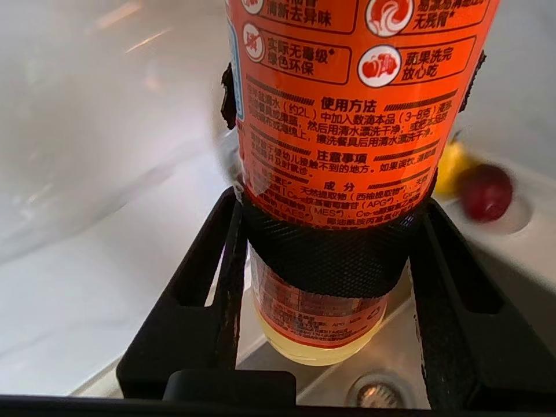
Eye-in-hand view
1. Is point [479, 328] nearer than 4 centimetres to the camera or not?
No
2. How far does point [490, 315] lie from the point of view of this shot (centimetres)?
8.1 centimetres
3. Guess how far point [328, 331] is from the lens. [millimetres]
123 millimetres
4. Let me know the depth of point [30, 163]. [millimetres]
368 millimetres
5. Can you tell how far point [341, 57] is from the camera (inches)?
2.8 inches
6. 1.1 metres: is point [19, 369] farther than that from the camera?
No
